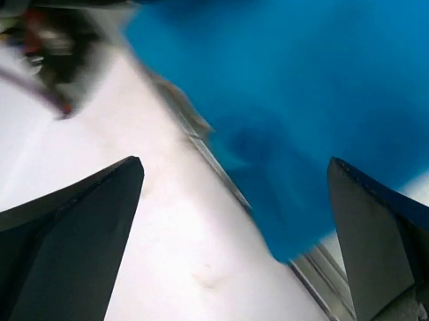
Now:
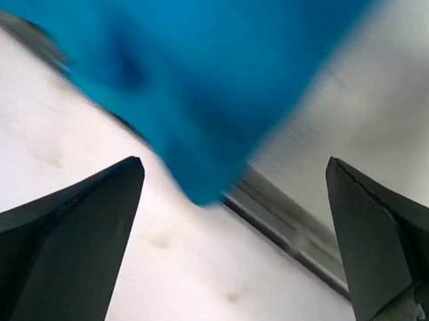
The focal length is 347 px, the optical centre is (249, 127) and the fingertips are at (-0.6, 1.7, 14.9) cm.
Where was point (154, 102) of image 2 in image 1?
[266, 171]
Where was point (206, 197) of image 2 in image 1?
[284, 255]
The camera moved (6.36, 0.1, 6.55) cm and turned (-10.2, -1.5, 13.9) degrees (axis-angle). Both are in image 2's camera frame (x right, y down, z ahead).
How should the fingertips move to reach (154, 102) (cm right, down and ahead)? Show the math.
In image 1: (266, 171)
Lens distortion: small
With the camera's turn undone = (266, 171) rotated by (10.2, 1.5, -13.9) degrees = (278, 103)
Disparity in x = 278 − 154 = 124 px
Pixels from centre = 278 − 249 = 29 px
Depth = (focal length × move right − pixels from centre × move ahead) ÷ disparity = (347 × 6.36 − 29 × 6.55) ÷ 124 = (2206.92 − 189.95) ÷ 124 = 2016.97 ÷ 124 = 16.3 cm
Right of the camera = (x − centre x) × depth ÷ focal length = (154 − 249) × 16.3 ÷ 347 = -4.5 cm
Down from the camera = (y − centre y) × depth ÷ focal length = (102 − 127) × 16.3 ÷ 347 = -1.2 cm
Offset = (right, down, depth) − fingertips = (-4.5, -1.2, 16.3) − (-0.6, 1.7, 14.9) = (-3.9, -2.9, 1.4) cm
Between the fingers? no
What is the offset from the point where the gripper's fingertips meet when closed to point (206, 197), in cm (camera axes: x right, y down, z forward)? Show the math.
In image 1: (284, 255)
Lens distortion: small
With the camera's turn undone = (284, 255) rotated by (10.2, 1.5, -13.9) degrees = (313, 177)
Disparity in x = 313 − 206 = 107 px
Pixels from centre = 313 − 249 = 64 px
Depth = (focal length × move right − pixels from centre × move ahead) ÷ disparity = (347 × 6.36 − 64 × 6.55) ÷ 107 = (2206.92 − 419.2) ÷ 107 = 1787.72 ÷ 107 = 16.7 cm
Right of the camera = (x − centre x) × depth ÷ focal length = (206 − 249) × 16.7 ÷ 347 = -2.1 cm
Down from the camera = (y − centre y) × depth ÷ focal length = (197 − 127) × 16.7 ÷ 347 = 3.4 cm
Offset = (right, down, depth) − fingertips = (-2.1, 3.4, 16.7) − (-0.6, 1.7, 14.9) = (-1.5, 1.7, 1.8) cm
Between the fingers? no
